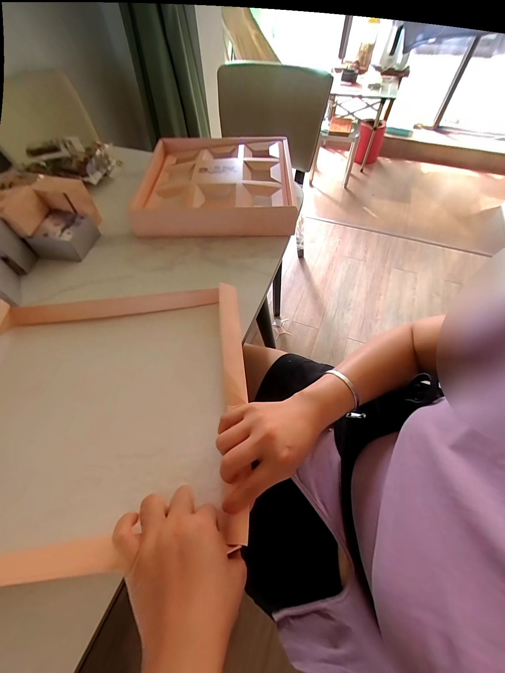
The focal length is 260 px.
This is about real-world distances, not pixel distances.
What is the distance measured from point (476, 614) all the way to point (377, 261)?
4.873 feet

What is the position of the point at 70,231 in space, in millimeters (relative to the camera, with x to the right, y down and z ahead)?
(-335, -192, 472)

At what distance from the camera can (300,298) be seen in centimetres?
132.0

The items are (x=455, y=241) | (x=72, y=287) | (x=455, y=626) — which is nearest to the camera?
(x=455, y=626)

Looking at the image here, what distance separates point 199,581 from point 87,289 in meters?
0.47

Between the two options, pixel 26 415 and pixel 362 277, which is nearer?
pixel 26 415

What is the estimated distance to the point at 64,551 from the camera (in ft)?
0.77

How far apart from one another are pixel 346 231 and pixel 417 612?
5.367ft

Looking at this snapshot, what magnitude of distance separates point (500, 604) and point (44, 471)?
16.28 inches

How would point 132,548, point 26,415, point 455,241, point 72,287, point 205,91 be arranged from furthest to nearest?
point 455,241 > point 205,91 > point 72,287 > point 26,415 > point 132,548

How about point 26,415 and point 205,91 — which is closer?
point 26,415

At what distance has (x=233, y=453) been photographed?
10.07 inches

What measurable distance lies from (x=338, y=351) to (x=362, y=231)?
79.5cm

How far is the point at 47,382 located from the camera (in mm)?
349

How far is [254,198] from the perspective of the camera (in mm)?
549

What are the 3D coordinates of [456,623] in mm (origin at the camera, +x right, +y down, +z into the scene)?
(128, 180, 161)

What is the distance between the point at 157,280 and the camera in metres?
0.48

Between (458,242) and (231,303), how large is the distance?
1690 mm

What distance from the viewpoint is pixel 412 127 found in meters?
1.75

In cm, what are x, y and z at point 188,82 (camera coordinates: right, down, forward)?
(-31.1, -123.3, 124.6)

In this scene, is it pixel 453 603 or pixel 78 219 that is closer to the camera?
pixel 453 603

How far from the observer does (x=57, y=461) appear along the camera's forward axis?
0.31 meters

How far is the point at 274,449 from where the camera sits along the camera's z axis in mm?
253
